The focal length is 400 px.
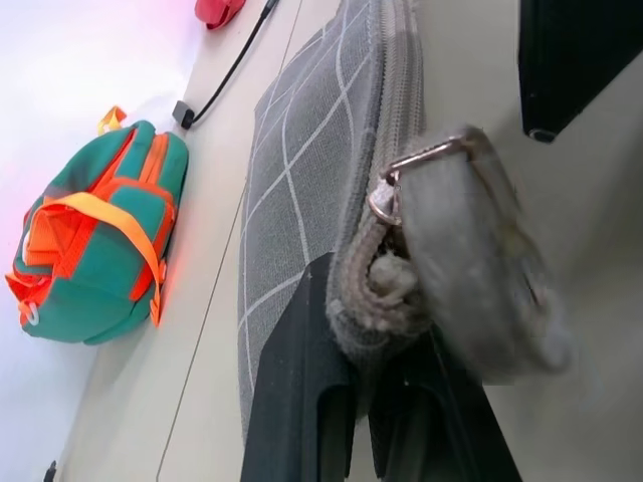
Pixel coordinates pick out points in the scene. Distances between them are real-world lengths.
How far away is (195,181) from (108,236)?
122 mm

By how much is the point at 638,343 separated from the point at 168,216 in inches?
14.08

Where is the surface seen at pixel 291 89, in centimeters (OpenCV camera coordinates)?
(-1.2, -6.3, 16.2)

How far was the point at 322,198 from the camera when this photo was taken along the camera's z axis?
11.3 centimetres

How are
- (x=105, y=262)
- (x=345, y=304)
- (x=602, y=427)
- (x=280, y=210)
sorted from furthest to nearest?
(x=105, y=262) → (x=280, y=210) → (x=602, y=427) → (x=345, y=304)

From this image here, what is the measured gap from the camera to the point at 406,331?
6.2 centimetres

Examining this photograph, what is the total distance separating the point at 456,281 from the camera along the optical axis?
0.06m

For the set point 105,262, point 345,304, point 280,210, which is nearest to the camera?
point 345,304

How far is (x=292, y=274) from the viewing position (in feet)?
0.36

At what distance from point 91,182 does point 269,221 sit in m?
0.35

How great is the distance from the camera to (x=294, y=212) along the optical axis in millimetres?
123

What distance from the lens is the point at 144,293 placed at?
350 millimetres

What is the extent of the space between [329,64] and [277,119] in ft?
0.11

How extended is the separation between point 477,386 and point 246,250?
0.324 feet

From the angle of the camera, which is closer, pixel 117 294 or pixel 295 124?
pixel 295 124

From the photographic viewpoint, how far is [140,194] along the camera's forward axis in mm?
352

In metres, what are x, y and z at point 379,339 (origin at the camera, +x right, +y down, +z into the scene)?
(0.009, 0.015, 0.061)

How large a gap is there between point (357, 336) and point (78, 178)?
1.430ft

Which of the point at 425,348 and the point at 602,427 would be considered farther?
the point at 602,427

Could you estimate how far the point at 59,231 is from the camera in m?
0.32

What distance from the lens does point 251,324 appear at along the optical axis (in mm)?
119

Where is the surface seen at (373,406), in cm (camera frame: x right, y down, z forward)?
(0.9, 2.7, 6.5)

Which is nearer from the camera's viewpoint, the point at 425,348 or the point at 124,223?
the point at 425,348
